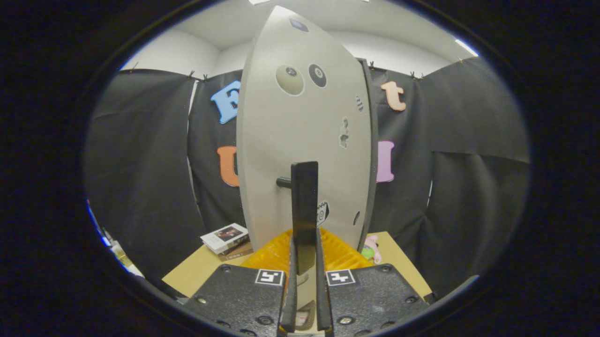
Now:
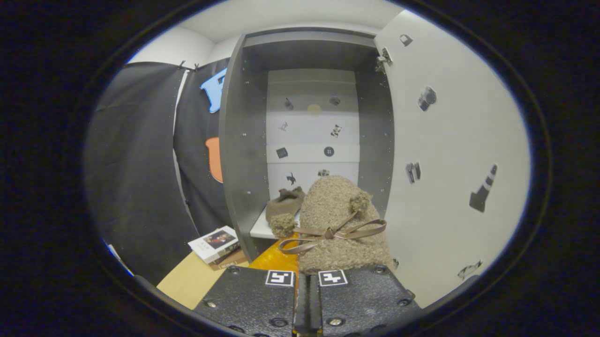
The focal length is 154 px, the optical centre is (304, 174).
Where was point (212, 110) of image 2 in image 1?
[222, 121]
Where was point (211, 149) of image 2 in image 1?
[222, 156]
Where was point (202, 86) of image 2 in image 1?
[212, 97]
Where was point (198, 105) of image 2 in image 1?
[209, 115]
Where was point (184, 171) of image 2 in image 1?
[197, 175]
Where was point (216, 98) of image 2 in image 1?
[226, 110]
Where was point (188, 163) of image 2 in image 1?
[201, 168]
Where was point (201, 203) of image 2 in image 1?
[211, 203]
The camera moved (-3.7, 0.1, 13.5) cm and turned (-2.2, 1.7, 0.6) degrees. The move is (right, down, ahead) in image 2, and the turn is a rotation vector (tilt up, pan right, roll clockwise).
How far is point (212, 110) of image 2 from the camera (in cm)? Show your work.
In image 1: (222, 121)
Lens distortion: too large to triangulate
Estimated depth: about 77.5 cm
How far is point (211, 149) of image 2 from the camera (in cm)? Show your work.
In image 1: (222, 156)
Lens distortion: too large to triangulate
Estimated depth: about 80.6 cm
